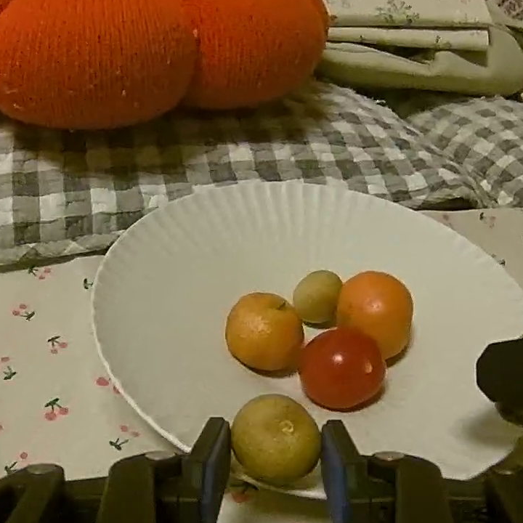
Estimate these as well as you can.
If someone wrongly assumed the yellow fruit @ x=273, y=431 and the red tomato @ x=341, y=362 were equally far from the camera, would they overestimate or underestimate how big the yellow fruit @ x=273, y=431 is compared with the red tomato @ x=341, y=362?
Answer:
overestimate
If the big orange pumpkin cushion @ x=87, y=37 were shoved to the left across the picture, would it head toward the middle or the edge?
Answer:
the edge
Suppose the red tomato @ x=341, y=362 gets the label 'larger item' and the big orange pumpkin cushion @ x=87, y=37 gets 'smaller item'. Is that labeling mistaken?
Answer:
yes
Suppose the image were accidentally flipped top-to-bottom. On which side of centre would the big orange pumpkin cushion @ x=87, y=37 then be, left or right?
Answer:
left
